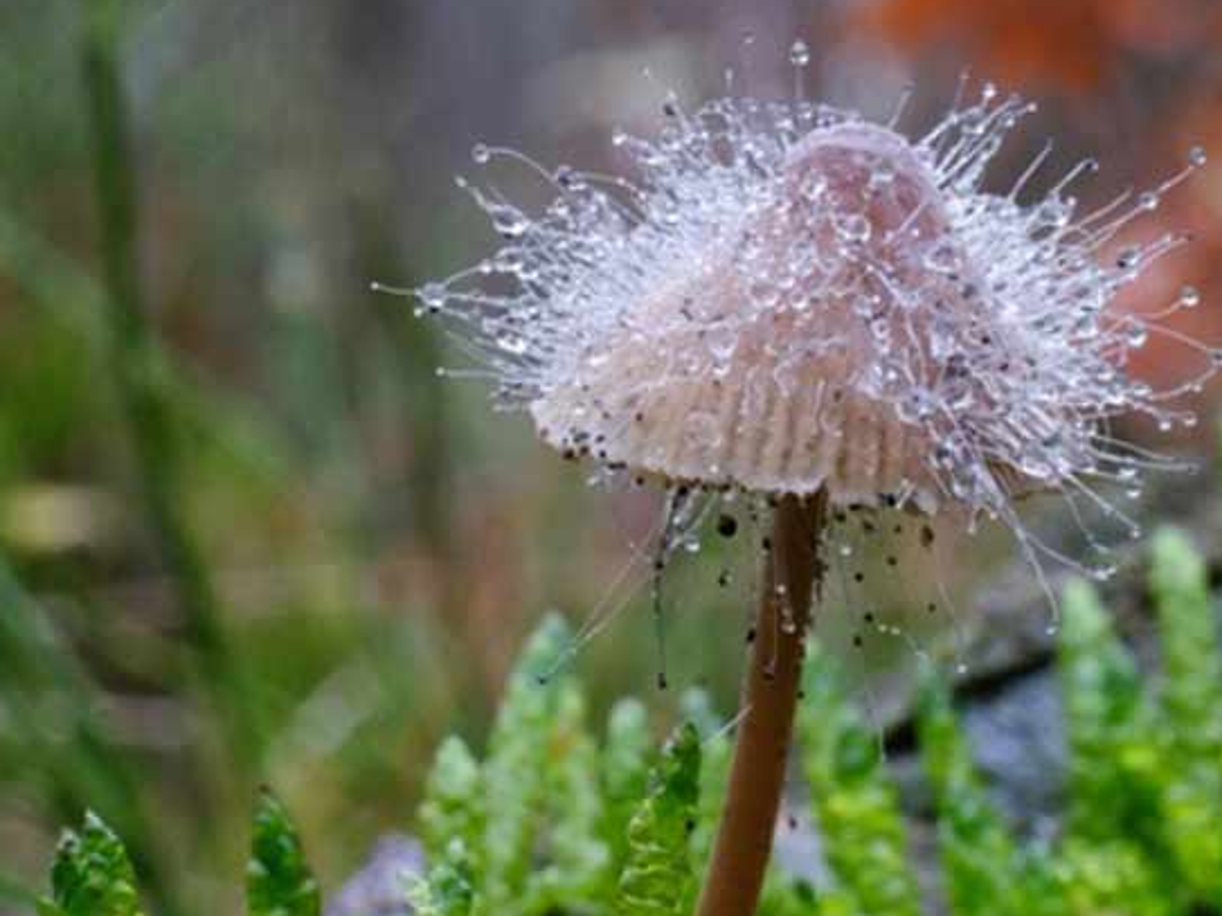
* **the mushroom stem at pixel column 746, row 802 depth from viewpoint:** 8.8 centimetres.
* **real distance the mushroom at pixel column 804, row 374 to the mushroom stem at pixel column 746, row 802:** 1.4 centimetres.
* **direct distance pixel column 1090, row 779–the mushroom cap at pixel column 795, row 343:** 4.5 centimetres.
* **pixel column 1094, row 759 depth value:** 12.5 centimetres.
* **the mushroom cap at pixel column 795, row 343 distance from viewpoint:** 8.6 centimetres.
* **lens-to-mushroom at pixel column 804, row 374 distance:** 8.5 centimetres.
* **pixel column 946, row 354 camera range:** 8.6 centimetres.
* **distance between pixel column 824, row 903 and pixel column 946, row 354:** 3.5 centimetres.
